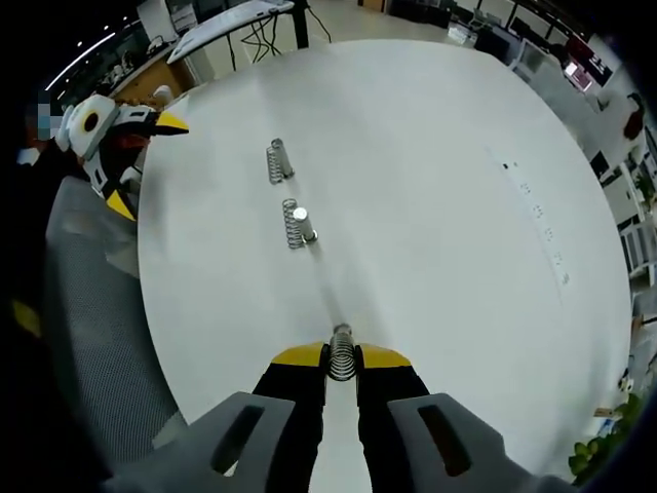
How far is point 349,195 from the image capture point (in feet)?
0.785

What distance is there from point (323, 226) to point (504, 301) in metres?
0.238

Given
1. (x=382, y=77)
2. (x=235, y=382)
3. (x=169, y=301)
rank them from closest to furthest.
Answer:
1. (x=235, y=382)
2. (x=169, y=301)
3. (x=382, y=77)

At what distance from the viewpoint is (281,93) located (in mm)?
297

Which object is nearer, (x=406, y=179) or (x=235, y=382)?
(x=235, y=382)

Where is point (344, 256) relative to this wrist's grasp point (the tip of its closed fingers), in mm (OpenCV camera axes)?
(4, -56, 96)

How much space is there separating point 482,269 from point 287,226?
0.231 m

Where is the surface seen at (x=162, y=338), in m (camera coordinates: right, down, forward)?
(-0.225, 0.113, 0.197)

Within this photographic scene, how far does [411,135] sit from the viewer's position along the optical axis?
26.5cm

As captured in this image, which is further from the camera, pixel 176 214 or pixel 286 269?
pixel 176 214

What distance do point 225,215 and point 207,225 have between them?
27 millimetres

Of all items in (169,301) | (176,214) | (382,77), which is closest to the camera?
(169,301)

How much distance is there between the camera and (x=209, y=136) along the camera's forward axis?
277mm

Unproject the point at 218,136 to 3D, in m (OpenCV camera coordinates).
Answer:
(-0.190, -0.184, 0.276)

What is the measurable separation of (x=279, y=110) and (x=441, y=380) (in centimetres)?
42.7

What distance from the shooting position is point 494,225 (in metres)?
0.228

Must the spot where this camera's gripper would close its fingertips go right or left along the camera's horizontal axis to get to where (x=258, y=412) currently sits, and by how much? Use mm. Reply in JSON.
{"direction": "left", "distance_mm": 28}

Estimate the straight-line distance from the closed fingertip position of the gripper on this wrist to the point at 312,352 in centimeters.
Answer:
3.3

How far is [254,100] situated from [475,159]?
0.379 m

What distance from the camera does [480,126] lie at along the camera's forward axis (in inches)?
10.92

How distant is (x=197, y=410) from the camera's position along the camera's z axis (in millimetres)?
173

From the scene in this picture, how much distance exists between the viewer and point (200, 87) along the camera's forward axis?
33.4 cm

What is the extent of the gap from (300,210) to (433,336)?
0.590ft

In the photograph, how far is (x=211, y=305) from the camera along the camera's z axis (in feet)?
0.686

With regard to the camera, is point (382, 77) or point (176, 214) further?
point (382, 77)

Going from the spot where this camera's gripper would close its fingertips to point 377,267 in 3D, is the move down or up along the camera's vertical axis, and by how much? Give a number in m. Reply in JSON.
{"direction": "up", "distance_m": 0.045}

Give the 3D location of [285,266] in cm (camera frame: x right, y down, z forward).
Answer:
(-5.2, 1.6, 21.9)
